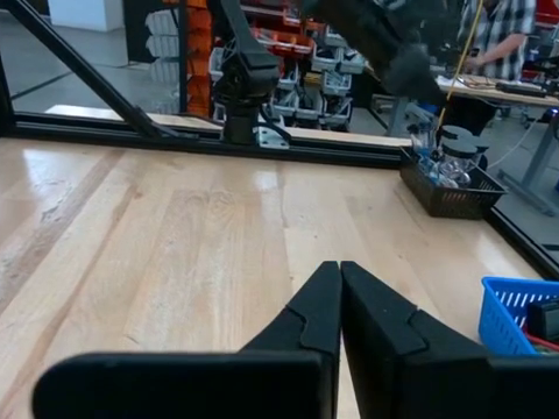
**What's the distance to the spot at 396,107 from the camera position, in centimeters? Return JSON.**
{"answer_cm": 257.0}

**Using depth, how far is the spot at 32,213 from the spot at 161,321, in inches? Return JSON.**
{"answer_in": 8.9}

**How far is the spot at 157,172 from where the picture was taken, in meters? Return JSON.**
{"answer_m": 0.548}

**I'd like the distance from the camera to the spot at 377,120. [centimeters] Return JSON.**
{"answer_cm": 345.7}

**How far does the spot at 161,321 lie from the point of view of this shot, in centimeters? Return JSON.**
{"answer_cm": 31.5}

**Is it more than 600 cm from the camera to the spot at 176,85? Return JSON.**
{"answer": false}

